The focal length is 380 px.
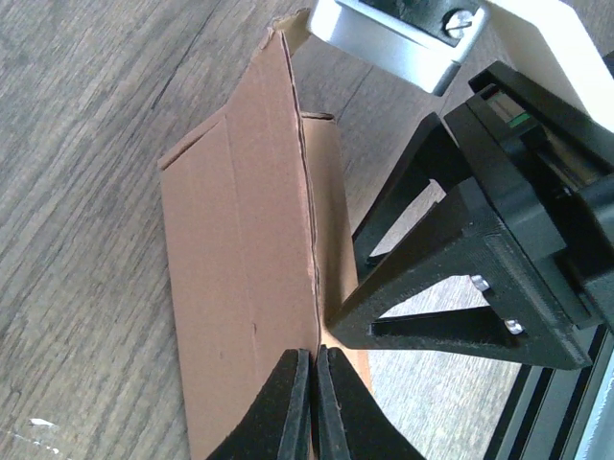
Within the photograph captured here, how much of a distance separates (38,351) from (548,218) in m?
0.250

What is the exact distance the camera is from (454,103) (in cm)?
26.7

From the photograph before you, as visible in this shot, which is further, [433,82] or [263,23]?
[263,23]

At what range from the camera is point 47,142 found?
216 mm

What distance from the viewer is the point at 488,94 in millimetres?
125

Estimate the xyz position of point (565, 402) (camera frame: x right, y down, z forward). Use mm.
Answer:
(182, 122, 266)

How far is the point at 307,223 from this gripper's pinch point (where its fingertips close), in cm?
3.7

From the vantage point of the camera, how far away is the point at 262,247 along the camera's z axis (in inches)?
4.59

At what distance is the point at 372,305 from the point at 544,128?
0.070 meters

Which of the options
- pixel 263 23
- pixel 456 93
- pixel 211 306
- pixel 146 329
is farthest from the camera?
pixel 456 93

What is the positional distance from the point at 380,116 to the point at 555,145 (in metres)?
0.174

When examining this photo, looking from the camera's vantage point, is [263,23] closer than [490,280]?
No

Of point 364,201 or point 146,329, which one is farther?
point 364,201

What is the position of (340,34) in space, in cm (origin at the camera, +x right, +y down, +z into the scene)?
(0.7, -4.7, 8.8)

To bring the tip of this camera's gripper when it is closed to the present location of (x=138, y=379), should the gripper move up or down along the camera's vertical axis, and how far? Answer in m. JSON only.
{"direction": "down", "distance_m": 0.050}

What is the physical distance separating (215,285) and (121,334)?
0.101 m

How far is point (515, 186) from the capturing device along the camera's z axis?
84 mm

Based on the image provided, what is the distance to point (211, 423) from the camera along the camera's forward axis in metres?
0.181

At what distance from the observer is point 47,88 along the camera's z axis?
0.715 feet

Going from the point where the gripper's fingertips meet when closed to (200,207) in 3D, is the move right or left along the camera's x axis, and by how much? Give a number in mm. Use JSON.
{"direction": "left", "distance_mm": 47}

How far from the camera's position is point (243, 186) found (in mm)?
126

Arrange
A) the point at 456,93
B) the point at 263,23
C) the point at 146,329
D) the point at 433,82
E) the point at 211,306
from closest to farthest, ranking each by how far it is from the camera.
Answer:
1. the point at 433,82
2. the point at 211,306
3. the point at 146,329
4. the point at 263,23
5. the point at 456,93

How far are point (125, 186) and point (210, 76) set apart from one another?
87 mm

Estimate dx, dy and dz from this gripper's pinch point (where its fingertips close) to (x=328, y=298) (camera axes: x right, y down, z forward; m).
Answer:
(0.006, -0.010, 0.048)

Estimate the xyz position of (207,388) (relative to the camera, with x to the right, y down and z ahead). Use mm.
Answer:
(-49, 74, 179)

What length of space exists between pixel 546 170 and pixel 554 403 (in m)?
0.248

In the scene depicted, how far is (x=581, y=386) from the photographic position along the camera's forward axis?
0.269 meters
